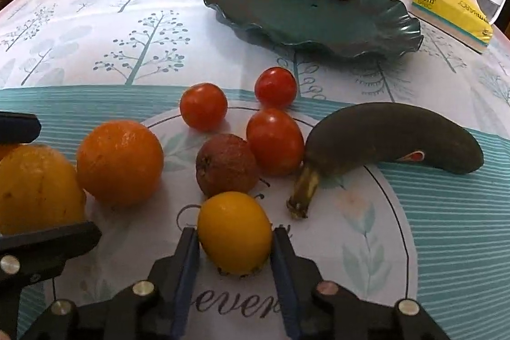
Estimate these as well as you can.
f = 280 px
Moving the dark banana horizontally to reach the green plate at (315, 26): right or left?
Left
Taking the green plate at (315, 26) as reference, does the wrinkled brown fruit at (226, 164) lie to the right or left of it in the picture?
Left
What camera-frame translation would place the green plate at (315, 26) exactly where the small yellow fruit at (235, 232) is (left/right, up/down, forward/back)? In cm, please.
Left by 7.9 centimeters, down by 16.2 centimeters and back by 13.4 centimeters
With the gripper fingers opening to 7 centimeters, is the small yellow fruit at (235, 232) too wide to fit between them?
No
